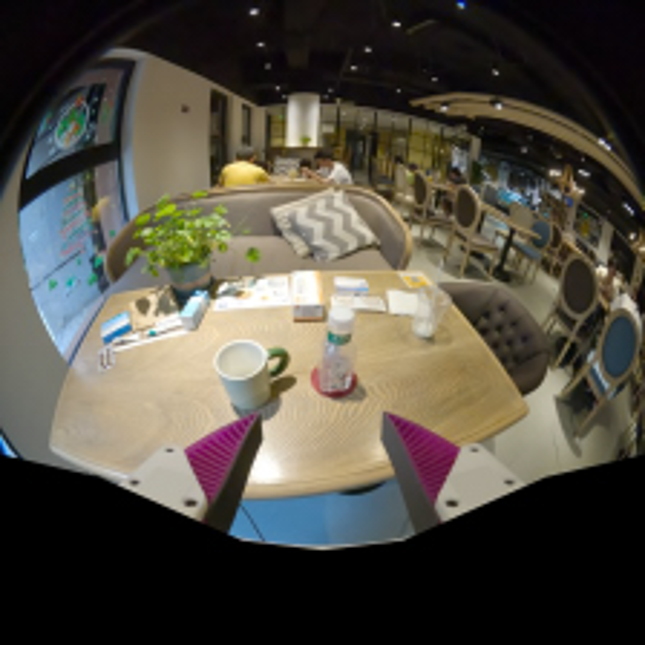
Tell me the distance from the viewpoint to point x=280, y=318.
61.3cm
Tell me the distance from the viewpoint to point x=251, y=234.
153.2cm
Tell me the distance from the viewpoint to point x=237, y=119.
330.7cm
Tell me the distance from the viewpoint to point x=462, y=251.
308.3cm
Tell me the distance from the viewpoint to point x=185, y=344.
52.2cm
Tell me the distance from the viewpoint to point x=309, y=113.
364.9cm
